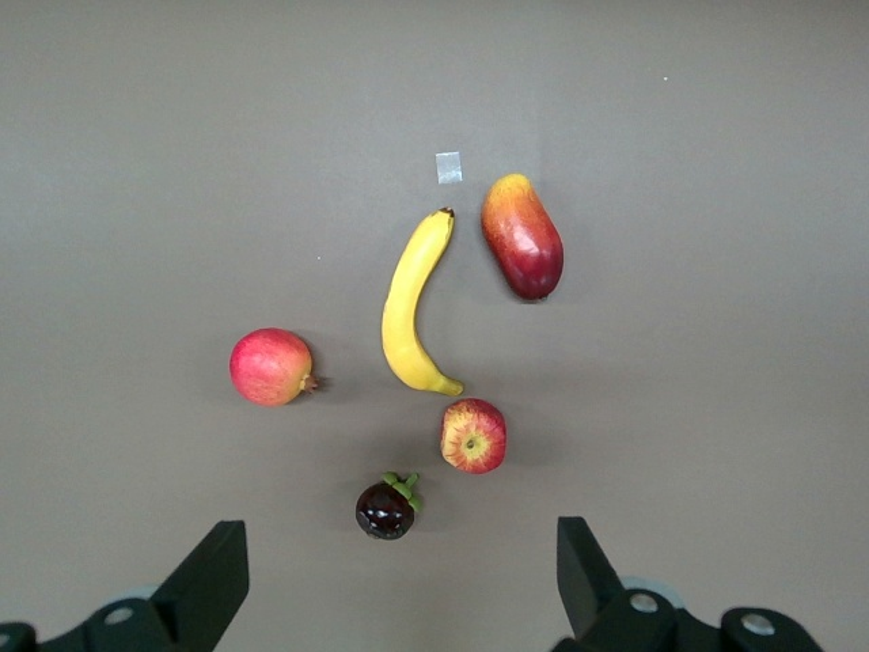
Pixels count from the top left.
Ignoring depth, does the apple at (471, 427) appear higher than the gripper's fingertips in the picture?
yes
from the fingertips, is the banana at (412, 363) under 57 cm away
yes
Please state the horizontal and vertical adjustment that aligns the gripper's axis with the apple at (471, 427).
right by 4.2 cm, down by 6.0 cm
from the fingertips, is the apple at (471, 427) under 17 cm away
no
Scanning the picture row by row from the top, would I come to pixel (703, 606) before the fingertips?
no
